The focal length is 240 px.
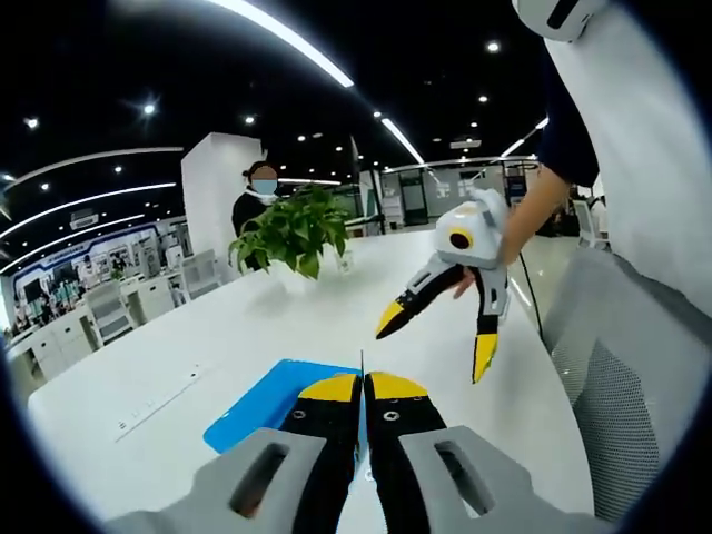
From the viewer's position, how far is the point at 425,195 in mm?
5311

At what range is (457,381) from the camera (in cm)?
26.4

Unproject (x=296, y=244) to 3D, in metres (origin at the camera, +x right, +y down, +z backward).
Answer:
(-0.179, -0.066, -0.635)

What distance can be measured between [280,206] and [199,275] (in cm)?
218.0

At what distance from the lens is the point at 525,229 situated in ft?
0.846

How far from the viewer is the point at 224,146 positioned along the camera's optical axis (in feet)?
8.771

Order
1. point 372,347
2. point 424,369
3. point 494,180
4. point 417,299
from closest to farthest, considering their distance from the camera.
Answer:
point 417,299 → point 424,369 → point 372,347 → point 494,180

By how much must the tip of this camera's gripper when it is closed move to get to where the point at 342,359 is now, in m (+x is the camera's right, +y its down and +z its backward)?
(-0.035, 0.092, -0.248)

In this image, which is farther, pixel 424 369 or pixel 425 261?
pixel 425 261

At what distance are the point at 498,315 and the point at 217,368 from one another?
46.3cm

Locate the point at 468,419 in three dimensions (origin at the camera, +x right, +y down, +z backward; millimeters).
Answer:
(118, 167, -198)

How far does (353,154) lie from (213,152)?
7.194ft

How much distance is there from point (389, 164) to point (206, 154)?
4251mm

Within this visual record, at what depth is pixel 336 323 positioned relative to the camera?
500 millimetres

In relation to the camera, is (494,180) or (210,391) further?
(494,180)

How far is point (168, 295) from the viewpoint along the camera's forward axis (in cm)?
188.1

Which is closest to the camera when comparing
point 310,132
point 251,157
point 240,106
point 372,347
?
point 372,347

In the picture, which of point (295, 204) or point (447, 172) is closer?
point (295, 204)

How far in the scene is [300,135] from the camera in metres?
3.852

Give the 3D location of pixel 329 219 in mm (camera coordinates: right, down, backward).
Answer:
(-90, -140, -667)

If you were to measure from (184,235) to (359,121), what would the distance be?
16.059 ft

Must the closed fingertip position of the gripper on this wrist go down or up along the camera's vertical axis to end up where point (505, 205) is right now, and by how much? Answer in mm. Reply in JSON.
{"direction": "up", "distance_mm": 126}

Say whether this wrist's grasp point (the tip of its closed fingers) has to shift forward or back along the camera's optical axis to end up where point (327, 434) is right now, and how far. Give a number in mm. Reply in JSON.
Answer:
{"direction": "back", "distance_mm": 57}

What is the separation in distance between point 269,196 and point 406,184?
450.5cm

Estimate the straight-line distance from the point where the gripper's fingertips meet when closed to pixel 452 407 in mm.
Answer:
181

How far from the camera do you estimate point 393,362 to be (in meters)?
0.337

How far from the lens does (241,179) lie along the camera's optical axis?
302.3 centimetres
